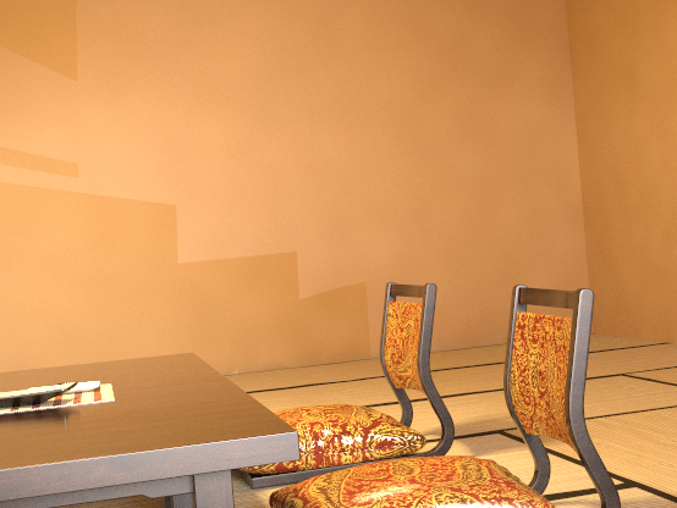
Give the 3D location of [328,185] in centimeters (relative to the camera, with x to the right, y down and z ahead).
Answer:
(-6, -42, 661)

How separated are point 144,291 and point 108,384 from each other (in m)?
3.42

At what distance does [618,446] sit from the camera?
10.7 ft

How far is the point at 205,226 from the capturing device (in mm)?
6448

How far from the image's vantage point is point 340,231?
21.7 feet

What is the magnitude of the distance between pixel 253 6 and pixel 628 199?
253cm

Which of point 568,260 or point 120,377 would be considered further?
point 568,260

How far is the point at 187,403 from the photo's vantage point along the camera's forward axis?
2425mm

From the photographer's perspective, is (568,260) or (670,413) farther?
(568,260)

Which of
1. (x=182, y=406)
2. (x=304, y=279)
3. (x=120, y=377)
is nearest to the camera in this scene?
(x=182, y=406)

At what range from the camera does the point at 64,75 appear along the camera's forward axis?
6292 mm

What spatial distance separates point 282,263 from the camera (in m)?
6.55

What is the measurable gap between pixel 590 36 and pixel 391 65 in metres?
1.26

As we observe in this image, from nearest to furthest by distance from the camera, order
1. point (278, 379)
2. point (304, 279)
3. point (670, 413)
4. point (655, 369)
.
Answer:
1. point (670, 413)
2. point (655, 369)
3. point (278, 379)
4. point (304, 279)

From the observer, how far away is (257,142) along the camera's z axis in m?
6.52

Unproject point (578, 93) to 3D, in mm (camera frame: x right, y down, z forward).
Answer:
(1554, -1042, 6903)

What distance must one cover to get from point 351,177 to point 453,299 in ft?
3.29

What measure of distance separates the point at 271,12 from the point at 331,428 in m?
3.89

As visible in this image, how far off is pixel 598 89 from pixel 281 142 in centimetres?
199

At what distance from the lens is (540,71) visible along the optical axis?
6934 mm

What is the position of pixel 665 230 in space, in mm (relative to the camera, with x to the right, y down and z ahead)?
(1838, -134, 5968)

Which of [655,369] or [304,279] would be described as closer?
[655,369]

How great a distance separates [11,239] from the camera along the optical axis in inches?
245
